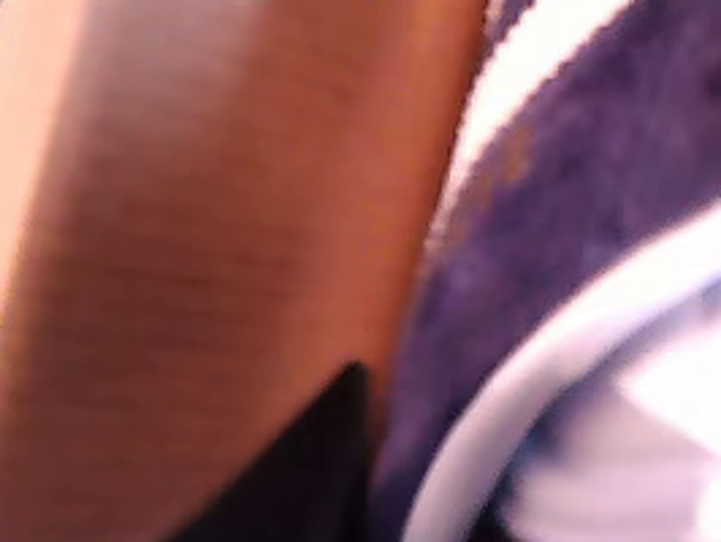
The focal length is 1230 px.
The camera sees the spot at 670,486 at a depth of 78 mm.
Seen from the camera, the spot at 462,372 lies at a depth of 87 mm.
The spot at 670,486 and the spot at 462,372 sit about 16 mm from each other.
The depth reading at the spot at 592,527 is 82 mm.
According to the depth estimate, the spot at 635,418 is 80 mm from the camera.
